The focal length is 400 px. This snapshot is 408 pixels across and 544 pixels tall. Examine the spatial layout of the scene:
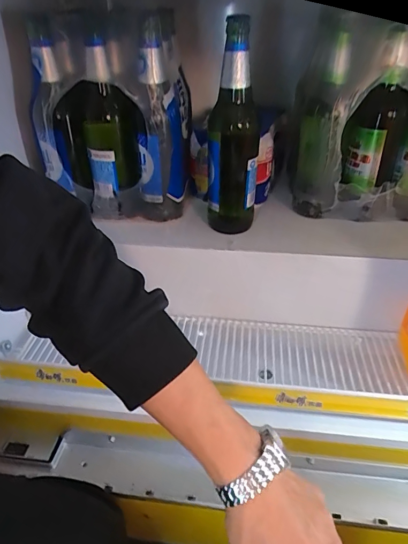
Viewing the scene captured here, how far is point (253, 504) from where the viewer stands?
32.5 cm

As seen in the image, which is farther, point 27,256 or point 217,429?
point 217,429

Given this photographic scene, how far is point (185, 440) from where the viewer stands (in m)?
0.336

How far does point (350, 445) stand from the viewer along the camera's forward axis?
471mm

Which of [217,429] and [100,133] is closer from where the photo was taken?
[217,429]

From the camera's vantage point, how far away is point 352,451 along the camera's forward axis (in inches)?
18.72

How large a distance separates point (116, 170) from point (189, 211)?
127 millimetres

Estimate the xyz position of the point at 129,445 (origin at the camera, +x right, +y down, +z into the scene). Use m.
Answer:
(-0.099, 0.231, 0.526)

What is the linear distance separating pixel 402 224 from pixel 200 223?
1.007 ft

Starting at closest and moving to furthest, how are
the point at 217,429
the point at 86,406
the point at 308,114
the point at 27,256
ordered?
1. the point at 27,256
2. the point at 217,429
3. the point at 86,406
4. the point at 308,114

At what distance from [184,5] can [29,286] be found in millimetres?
668

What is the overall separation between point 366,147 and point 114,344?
0.434m

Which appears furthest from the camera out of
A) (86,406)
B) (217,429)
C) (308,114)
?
(308,114)

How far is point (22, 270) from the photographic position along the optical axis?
0.291m

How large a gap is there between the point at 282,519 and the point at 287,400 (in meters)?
0.167

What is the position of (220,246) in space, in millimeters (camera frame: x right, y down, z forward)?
(23, -36, 550)

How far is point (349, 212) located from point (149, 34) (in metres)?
0.369

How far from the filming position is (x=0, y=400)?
506 millimetres

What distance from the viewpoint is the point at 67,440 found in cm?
52.5

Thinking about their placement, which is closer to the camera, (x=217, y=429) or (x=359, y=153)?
(x=217, y=429)

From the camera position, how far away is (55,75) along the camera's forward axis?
0.512 metres

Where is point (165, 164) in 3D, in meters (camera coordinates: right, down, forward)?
(-0.053, -0.147, 0.539)

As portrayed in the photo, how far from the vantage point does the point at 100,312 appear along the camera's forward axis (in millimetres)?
330
